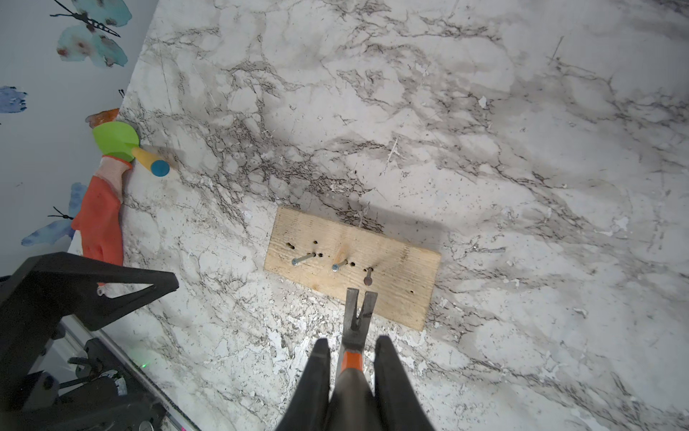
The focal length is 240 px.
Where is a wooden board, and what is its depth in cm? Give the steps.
Location: (403, 264)
Endpoints: (270, 240), (431, 292)
Size in pixels = √((431 − 270)² + (292 − 240)²) = 169 px
True size ≈ 19.8 cm
Distance from the camera = focal length × true size ÷ size in pixels = 240 × 19.8 ÷ 169 = 28.1 cm
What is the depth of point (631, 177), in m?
0.241
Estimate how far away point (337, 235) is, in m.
0.282
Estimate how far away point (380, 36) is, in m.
0.323
